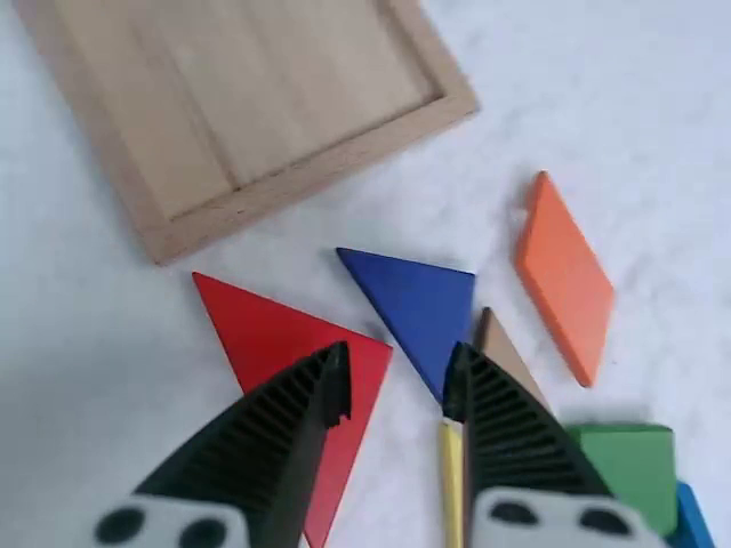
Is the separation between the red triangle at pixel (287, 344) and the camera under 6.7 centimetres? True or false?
false
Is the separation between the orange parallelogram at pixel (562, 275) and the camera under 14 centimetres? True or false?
false
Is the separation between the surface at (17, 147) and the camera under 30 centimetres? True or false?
true
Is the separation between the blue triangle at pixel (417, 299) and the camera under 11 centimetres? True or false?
false
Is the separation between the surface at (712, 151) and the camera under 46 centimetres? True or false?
true
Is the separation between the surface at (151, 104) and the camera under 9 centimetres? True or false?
false
